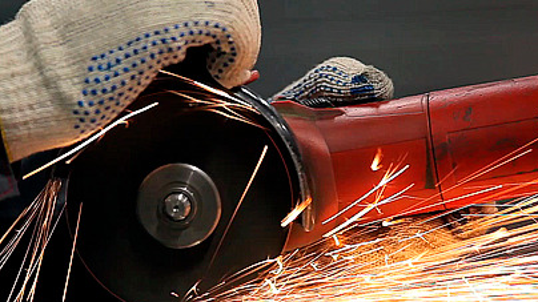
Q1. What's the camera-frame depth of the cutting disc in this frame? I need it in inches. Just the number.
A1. 24.2

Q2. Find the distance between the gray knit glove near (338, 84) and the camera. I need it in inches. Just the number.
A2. 27.7

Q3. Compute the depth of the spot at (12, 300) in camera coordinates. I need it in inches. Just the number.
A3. 28.1

